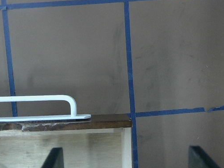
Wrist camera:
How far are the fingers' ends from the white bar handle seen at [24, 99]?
about 32.4 cm
